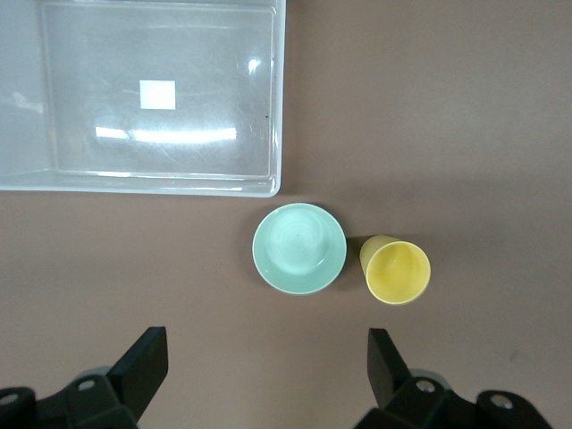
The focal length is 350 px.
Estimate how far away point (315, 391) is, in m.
0.52
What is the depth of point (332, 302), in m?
0.50
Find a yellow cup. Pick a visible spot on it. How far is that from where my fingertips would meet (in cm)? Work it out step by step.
Where the fingertips would meet: pixel (267, 349), depth: about 16.4 cm
Yellow cup: pixel (397, 270), depth: about 46.6 cm
Ahead = object depth - fingertip depth = 46.6 - 16.4 = 30.2 cm
Right of the fingertips: about 15.7 cm
Down from the fingertips: about 0.8 cm
Distance = sqrt(ahead^2 + right^2 + down^2) = sqrt(30.2^2 + 15.7^2 + 0.8^2) = 34.0 cm
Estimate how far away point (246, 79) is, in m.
0.44
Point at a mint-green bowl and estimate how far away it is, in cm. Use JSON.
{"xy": [298, 248], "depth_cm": 48.3}
